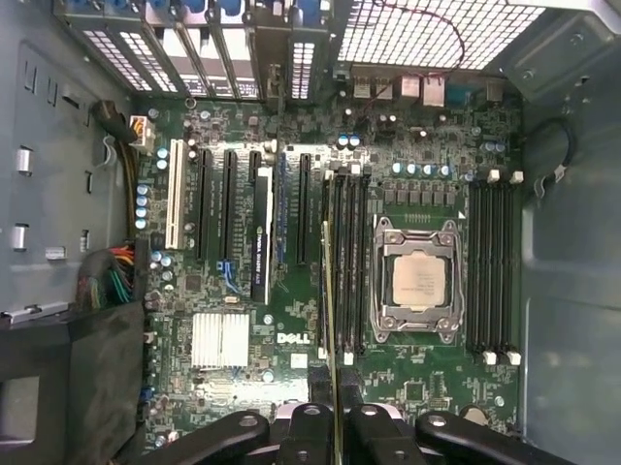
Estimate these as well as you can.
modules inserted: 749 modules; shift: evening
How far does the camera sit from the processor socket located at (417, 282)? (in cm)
31.4 cm.
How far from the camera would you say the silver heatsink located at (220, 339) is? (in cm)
30.2 cm.
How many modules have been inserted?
749 modules
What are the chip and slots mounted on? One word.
Motherboard
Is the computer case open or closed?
The computer case is open, with its insides showing.
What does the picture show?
A black gripper holds a thin, upright piece over a green Dell motherboard with a processor, memory slots and expansion slots.
